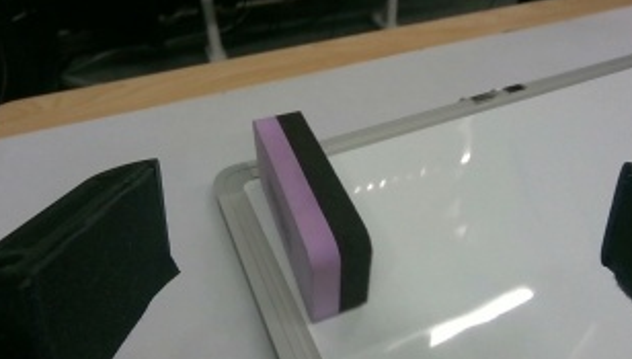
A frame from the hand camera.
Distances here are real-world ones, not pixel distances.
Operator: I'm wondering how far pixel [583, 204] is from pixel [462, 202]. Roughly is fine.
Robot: 7 centimeters
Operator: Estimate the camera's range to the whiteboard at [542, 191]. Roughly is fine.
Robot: 27 centimeters
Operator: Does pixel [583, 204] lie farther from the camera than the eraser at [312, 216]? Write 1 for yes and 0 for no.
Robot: 1
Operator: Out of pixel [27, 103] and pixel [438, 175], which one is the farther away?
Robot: pixel [27, 103]
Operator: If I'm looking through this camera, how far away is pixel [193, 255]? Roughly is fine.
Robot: 26 centimeters
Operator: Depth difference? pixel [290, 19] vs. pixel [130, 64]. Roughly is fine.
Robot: 29 centimeters
